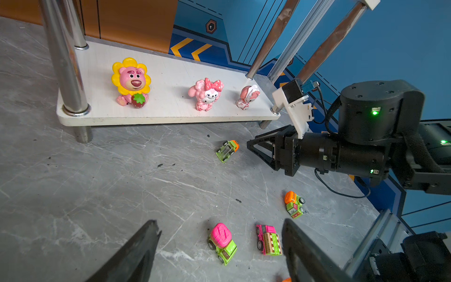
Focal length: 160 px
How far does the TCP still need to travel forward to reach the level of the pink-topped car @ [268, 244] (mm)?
103 mm
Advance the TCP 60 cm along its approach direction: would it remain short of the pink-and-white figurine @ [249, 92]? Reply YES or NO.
NO
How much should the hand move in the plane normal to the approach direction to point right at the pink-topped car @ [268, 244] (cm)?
8.6 cm to the right, 18.4 cm down
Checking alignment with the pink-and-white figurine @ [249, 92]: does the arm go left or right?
Right
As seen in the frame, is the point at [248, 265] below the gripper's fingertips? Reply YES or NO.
YES
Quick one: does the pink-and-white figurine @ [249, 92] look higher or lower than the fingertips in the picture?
Higher
